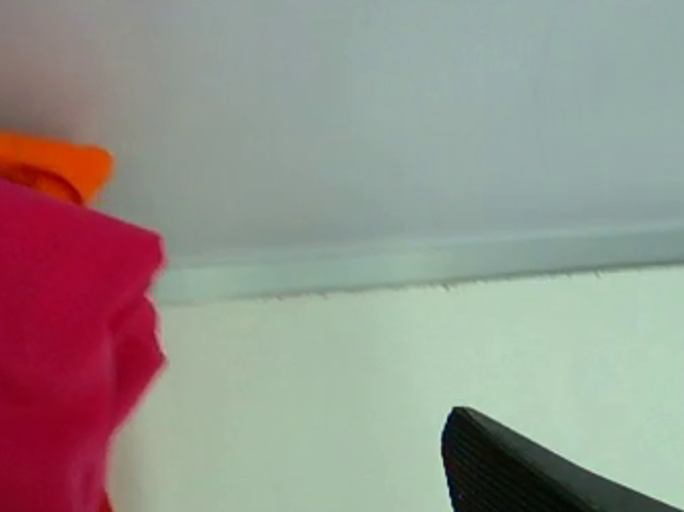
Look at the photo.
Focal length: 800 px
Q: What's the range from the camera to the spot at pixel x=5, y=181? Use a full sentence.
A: The distance between the lens and the spot at pixel x=5, y=181 is 253 mm.
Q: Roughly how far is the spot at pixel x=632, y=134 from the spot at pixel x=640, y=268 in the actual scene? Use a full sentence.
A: distance from the spot at pixel x=632, y=134 to the spot at pixel x=640, y=268 is roughly 140 mm
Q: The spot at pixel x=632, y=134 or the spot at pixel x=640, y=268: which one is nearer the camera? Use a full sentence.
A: Of the spot at pixel x=632, y=134 and the spot at pixel x=640, y=268, nearest the camera position is the spot at pixel x=632, y=134.
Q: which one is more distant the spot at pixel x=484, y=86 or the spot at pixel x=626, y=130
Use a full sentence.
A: In terms of distance to the camera, between the spot at pixel x=484, y=86 and the spot at pixel x=626, y=130 the larger belongs to the spot at pixel x=626, y=130.
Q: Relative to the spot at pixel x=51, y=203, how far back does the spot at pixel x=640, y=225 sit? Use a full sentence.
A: The depth of the spot at pixel x=640, y=225 minus the depth of the spot at pixel x=51, y=203 comes out to 255 mm.
